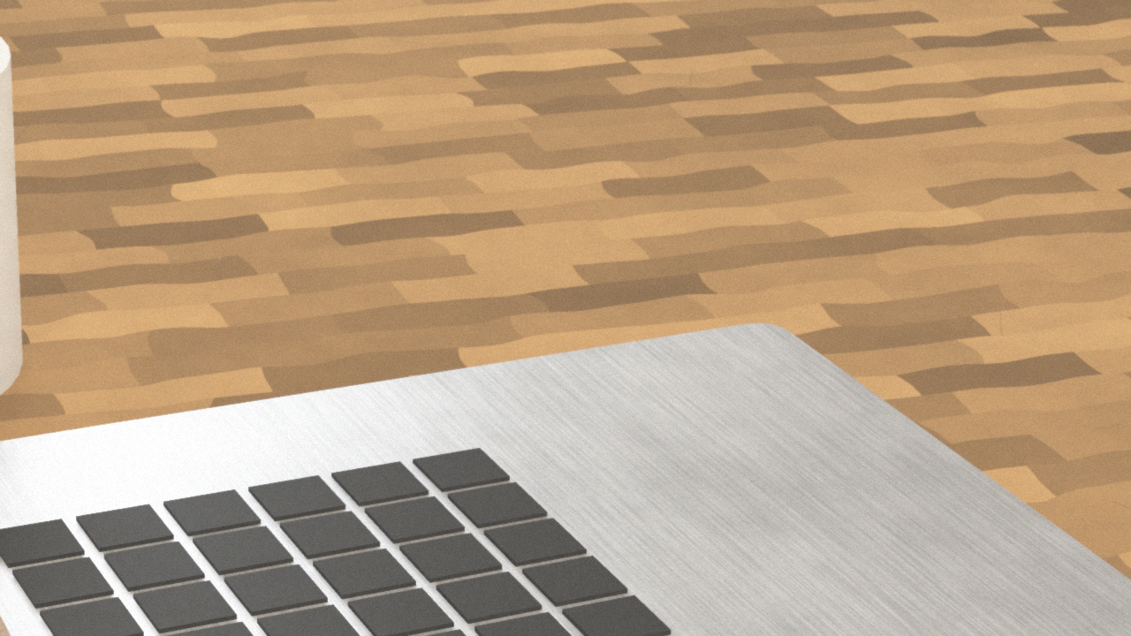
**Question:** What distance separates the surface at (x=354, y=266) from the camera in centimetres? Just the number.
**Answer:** 81.7

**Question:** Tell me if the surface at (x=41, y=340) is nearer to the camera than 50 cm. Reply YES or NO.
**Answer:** NO.

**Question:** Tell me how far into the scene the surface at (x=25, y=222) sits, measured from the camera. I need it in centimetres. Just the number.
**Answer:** 84.0

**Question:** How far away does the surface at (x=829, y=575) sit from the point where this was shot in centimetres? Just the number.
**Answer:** 63.2

